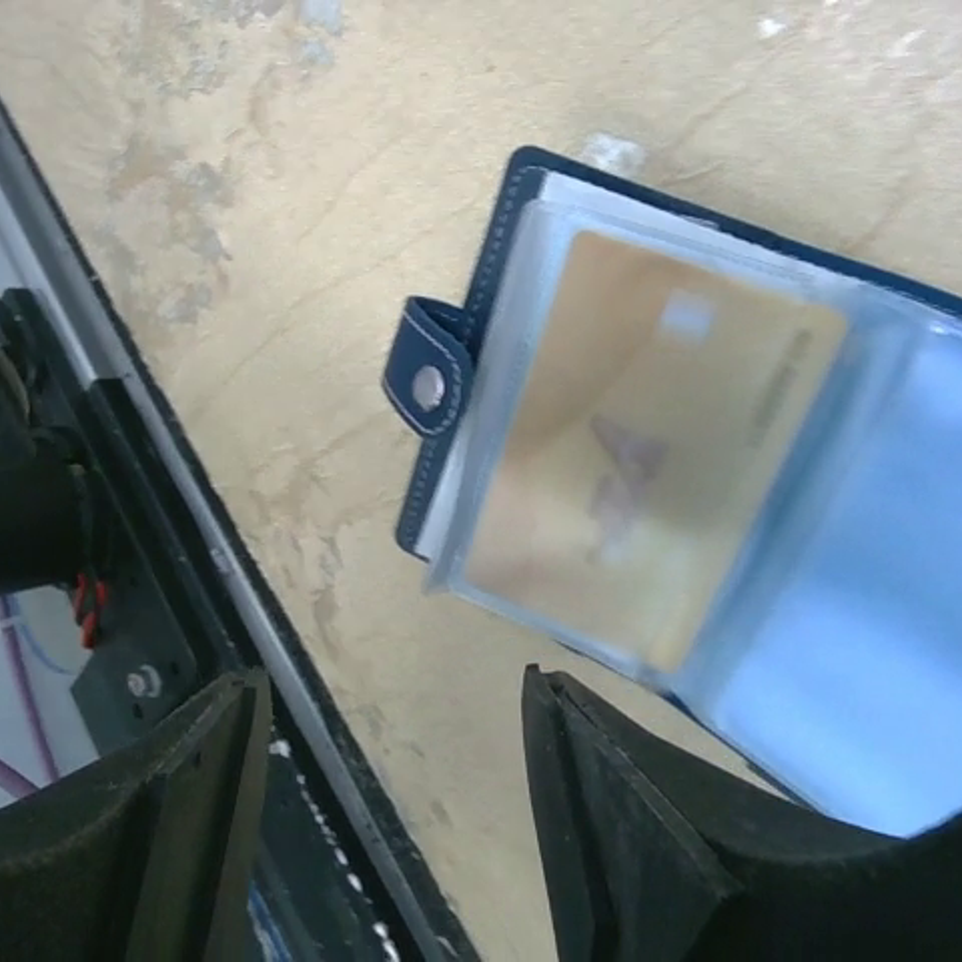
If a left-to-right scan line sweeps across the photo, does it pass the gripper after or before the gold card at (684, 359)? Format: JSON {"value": "before"}
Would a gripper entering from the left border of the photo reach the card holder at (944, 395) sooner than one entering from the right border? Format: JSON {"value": "no"}
